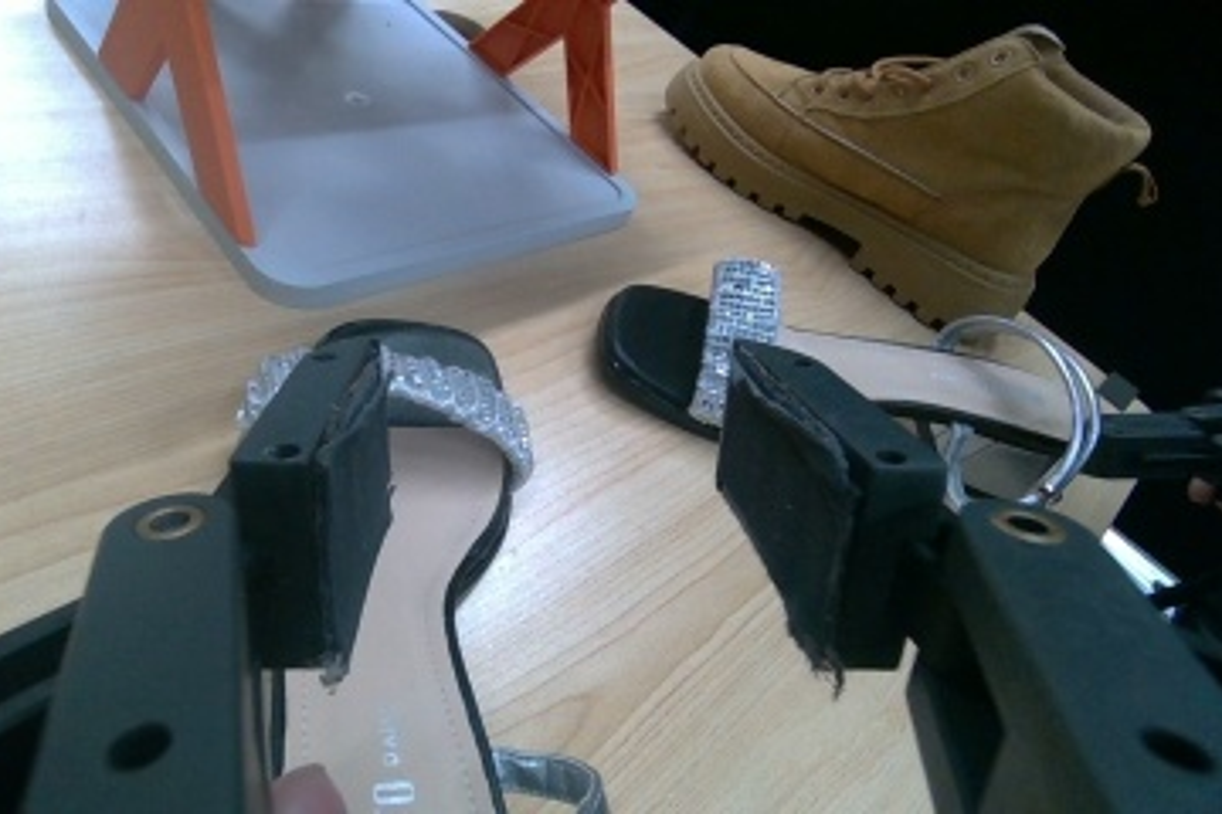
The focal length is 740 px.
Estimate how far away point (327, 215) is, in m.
0.333
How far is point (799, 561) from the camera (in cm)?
8.8
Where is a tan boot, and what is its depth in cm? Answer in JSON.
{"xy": [911, 154], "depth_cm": 43.6}
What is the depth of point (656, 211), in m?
0.455
